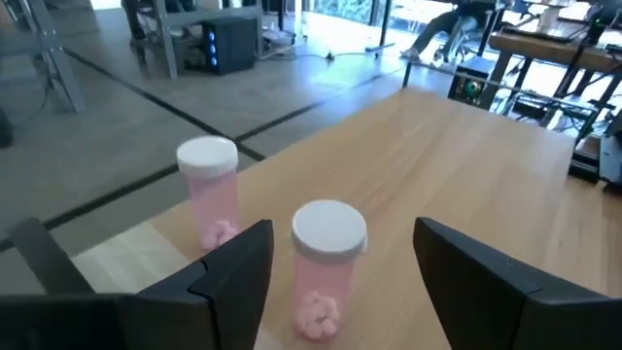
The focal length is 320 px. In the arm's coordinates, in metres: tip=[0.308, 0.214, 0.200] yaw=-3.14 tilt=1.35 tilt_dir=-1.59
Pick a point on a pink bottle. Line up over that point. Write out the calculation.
Pink bottle: pixel (328, 267)
Spot straight below the gripper: (343, 233)
Offset right in the picture ≈ -0.005 m
Offset up in the picture ≈ -0.008 m
Picture right, in the arm's axes = (cos(yaw), sin(yaw)) = (cos(-3.14), sin(-3.14)) = (-1.000, -0.002)
Picture up, in the arm's axes = (-sin(yaw), cos(yaw)) = (0.002, -1.000)
Move = offset right * picture right + offset up * picture up = -0.005 * (-1.000, -0.002) + (-0.008) * (0.002, -1.000) = (0.005, 0.008) m
Goal = tip + move = (0.308, 0.214) + (0.005, 0.008) = (0.313, 0.222) m
Length of the move = sqrt(0.005^2 + 0.008^2) = 0.009 m
Lined up before the move (within 0.02 m)? 0.009 < 0.02, so yes
